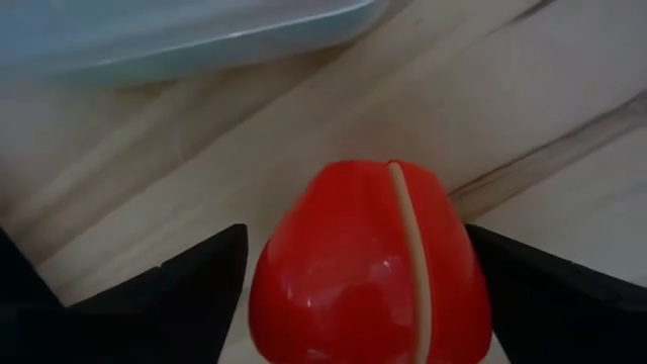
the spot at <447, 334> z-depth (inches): 2.8
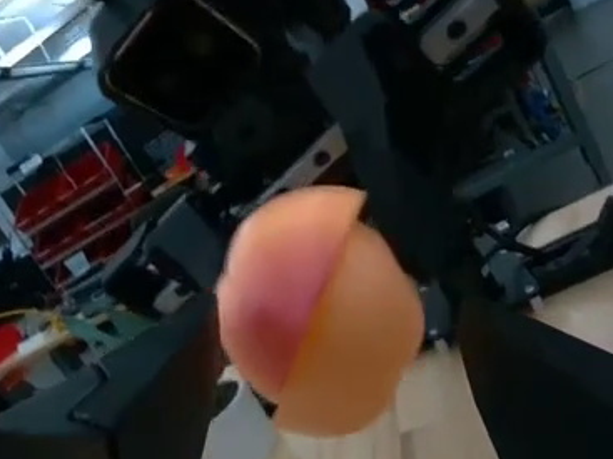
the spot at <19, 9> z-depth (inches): 171.0
